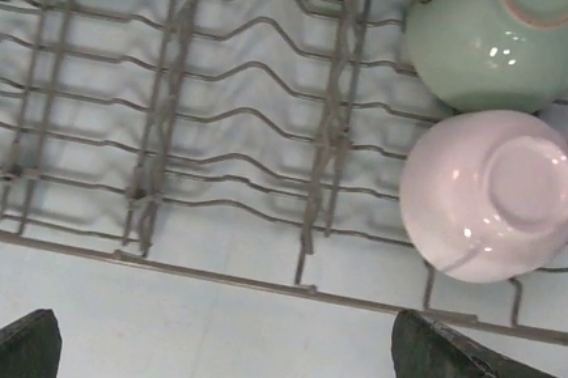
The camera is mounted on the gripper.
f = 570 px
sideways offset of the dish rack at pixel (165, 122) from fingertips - left: 0.04 metres
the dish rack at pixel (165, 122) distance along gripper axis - 0.23 metres
